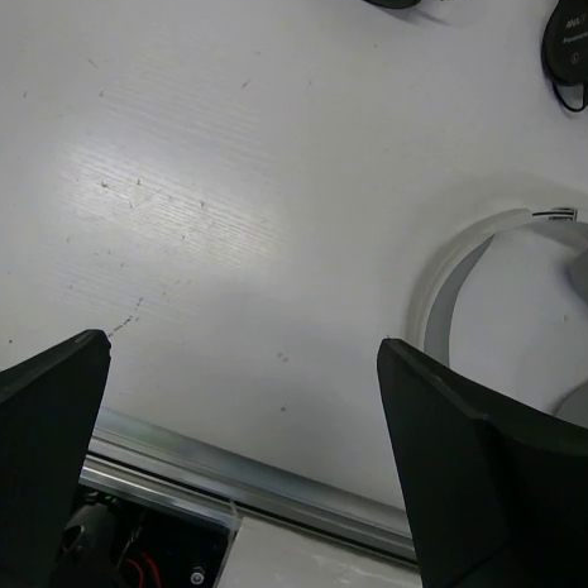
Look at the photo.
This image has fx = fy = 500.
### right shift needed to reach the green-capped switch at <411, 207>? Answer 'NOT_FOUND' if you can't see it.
NOT_FOUND

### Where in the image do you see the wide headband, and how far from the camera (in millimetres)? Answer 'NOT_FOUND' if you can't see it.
<450, 285>, 391 millimeters

